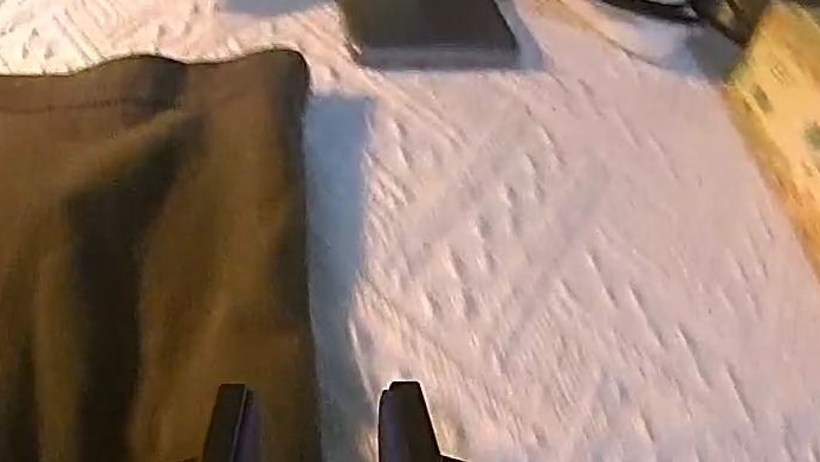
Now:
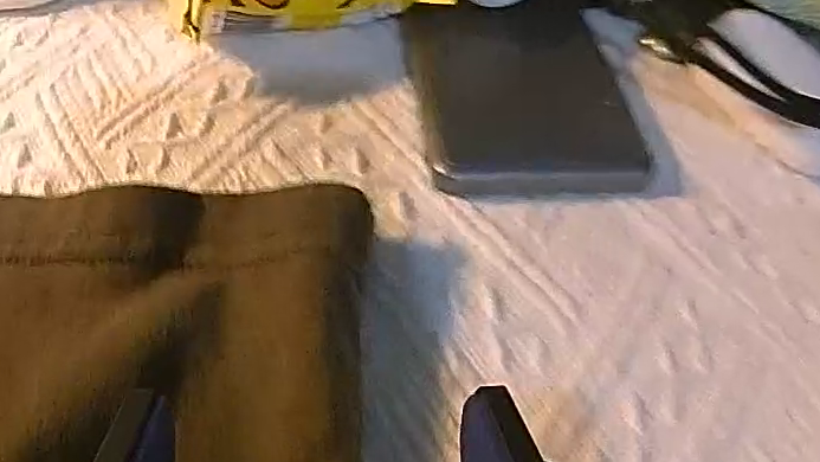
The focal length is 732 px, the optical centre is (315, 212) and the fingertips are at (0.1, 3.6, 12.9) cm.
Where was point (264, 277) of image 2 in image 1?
[233, 106]
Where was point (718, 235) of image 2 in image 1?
[571, 93]
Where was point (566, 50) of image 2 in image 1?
out of view
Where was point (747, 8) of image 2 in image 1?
out of view
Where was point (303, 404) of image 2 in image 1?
[265, 181]
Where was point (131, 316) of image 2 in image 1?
[138, 136]
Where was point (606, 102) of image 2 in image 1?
[486, 13]
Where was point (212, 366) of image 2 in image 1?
[198, 161]
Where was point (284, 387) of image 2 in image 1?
[251, 172]
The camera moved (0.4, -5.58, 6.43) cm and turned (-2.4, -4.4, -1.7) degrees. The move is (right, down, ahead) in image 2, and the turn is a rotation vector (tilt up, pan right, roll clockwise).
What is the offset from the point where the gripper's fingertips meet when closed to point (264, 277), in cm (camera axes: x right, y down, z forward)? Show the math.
Same point in image 1: (233, 106)
Lens distortion: small
Corrected for the turn = (233, 106) rotated by (2.4, 4.4, 1.7) degrees = (293, 74)
Shift in y = 74 − 277 = -203 px
Pixels from centre = 74 − 212 = -138 px
Depth = (focal length × move down − pixels from centre × move ahead) / shift = (732 × (-5.58) − (-138) × 6.43) / (-203) = (-4084.56 − (-887.34)) / (-203) = -3197.22 / (-203) = 15.7 cm
Right of the camera = (x − centre x) × depth / focal length = (264 − 315) × 15.7 / 732 = -1.1 cm
Down from the camera = (y − centre y) × depth / focal length = (277 − 212) × 15.7 / 732 = 1.4 cm
Offset = (right, down, depth) − fingertips = (-1.1, 1.4, 15.7) − (0.1, 3.6, 12.9) = (-1.2, -2.2, 2.8) cm
Between the fingers? no
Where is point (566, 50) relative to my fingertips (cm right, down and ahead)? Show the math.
Same point in image 1: out of view, so can't triangulate
Depth ≈ 21.2 cm
Right of the camera ≈ 7.7 cm
Down from the camera ≈ -5.0 cm
Offset = (right, down, depth) − fingertips = (7.7, -5.0, 21.2) − (0.1, 3.6, 12.9) = (7.6, -8.6, 8.3) cm
Between the fingers? no
